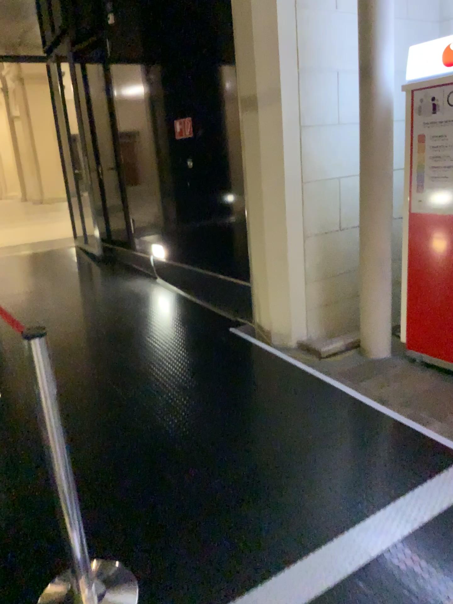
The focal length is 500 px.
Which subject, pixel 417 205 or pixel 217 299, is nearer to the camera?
pixel 417 205

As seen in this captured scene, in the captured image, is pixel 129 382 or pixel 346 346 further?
pixel 346 346

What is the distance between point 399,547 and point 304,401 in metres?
1.11

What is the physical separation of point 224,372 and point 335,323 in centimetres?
126

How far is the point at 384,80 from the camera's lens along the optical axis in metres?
3.16

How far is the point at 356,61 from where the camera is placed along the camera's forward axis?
352cm

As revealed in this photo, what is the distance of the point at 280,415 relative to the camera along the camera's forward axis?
281 centimetres

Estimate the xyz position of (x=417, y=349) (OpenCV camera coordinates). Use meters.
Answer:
(1.33, 0.37, 3.50)

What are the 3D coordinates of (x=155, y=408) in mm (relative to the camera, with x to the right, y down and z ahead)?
(-406, 657, 2936)

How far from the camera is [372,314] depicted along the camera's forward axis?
355cm

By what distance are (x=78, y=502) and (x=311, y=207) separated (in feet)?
8.75

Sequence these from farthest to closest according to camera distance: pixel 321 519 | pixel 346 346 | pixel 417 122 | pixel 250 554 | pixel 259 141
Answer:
pixel 346 346 > pixel 259 141 > pixel 417 122 > pixel 321 519 > pixel 250 554

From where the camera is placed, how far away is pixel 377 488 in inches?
87.2

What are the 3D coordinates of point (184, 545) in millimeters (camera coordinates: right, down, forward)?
(-162, 974, 1969)

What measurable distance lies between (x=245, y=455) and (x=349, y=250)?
7.22ft

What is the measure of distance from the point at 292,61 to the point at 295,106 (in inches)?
11.4

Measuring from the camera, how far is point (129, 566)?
1872 millimetres

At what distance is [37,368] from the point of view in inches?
56.6

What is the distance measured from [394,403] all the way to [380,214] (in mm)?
1230

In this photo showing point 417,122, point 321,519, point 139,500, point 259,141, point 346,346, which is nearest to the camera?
point 321,519

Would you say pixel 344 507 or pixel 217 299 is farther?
pixel 217 299

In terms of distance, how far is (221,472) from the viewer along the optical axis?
2.38m

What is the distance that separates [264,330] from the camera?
4.04 m
